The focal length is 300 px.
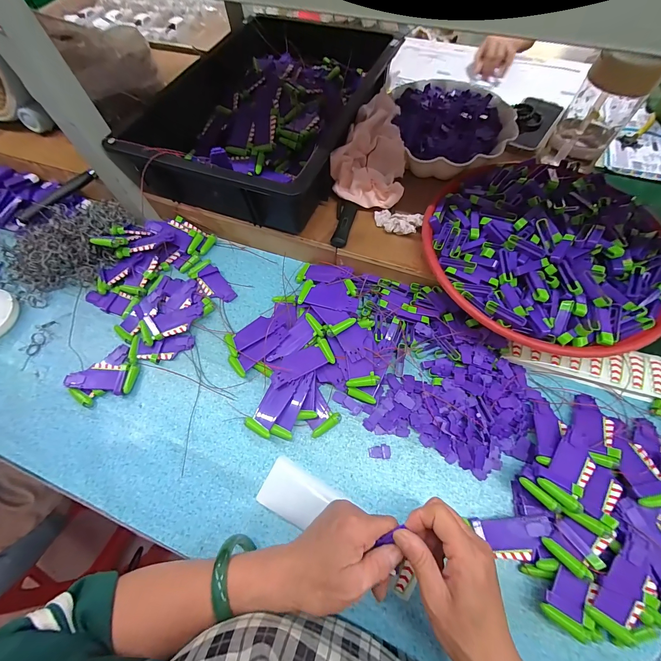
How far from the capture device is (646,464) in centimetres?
33.3

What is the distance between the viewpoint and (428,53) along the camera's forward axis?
81.4 centimetres

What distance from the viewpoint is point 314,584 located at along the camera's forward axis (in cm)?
24.2

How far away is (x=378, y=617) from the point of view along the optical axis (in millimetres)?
311

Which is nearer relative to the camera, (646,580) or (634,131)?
(646,580)

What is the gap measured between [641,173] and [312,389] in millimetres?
750

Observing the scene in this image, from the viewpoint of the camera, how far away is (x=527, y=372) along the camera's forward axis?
415mm

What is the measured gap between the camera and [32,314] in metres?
0.48

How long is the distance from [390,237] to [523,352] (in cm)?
24.6

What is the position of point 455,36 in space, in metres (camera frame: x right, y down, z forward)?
(0.417, -0.983, 1.008)

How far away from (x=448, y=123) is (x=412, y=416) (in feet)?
1.45

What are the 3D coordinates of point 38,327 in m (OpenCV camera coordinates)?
(-0.453, -0.005, 0.467)

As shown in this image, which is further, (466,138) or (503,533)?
(466,138)

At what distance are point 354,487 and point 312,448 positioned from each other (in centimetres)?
6.8

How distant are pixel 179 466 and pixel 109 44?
702 mm

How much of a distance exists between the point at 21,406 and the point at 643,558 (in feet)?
2.48

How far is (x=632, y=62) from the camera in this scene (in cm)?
37.7

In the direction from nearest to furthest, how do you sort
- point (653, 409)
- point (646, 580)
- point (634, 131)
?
point (646, 580) → point (653, 409) → point (634, 131)

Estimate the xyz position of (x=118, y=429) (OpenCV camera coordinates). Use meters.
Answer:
(-0.282, 0.131, 0.400)

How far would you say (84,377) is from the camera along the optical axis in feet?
1.37

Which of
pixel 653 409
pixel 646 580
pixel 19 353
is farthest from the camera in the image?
pixel 19 353

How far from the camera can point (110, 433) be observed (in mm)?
399
